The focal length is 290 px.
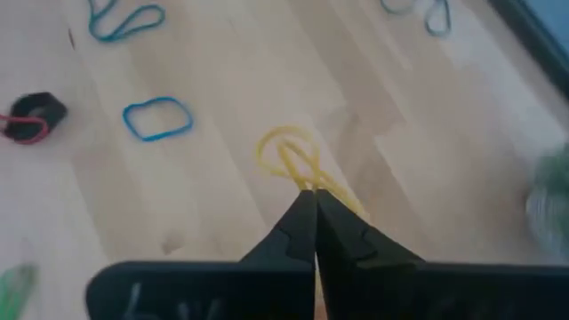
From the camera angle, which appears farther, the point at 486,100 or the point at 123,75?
the point at 486,100

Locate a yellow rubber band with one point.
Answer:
(289,155)

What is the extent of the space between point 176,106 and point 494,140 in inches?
13.75

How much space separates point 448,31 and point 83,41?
422 millimetres

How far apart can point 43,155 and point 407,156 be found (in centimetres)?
36.5

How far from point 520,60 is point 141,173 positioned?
454mm

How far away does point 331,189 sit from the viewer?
29.2 cm

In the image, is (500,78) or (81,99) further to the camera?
(500,78)

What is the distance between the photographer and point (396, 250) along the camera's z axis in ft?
0.209

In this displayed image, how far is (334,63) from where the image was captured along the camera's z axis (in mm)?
328

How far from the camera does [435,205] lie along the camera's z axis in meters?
0.297

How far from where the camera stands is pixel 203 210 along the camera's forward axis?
0.277 m

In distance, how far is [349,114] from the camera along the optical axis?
31.4cm

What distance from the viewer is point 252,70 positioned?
0.318 m

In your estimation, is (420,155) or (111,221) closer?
(111,221)

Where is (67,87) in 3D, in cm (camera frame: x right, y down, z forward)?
(-22.4, -7.3, 29.6)

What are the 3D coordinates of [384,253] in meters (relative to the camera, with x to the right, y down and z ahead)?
(0.021, 0.020, 0.062)

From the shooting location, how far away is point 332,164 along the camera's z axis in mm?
299
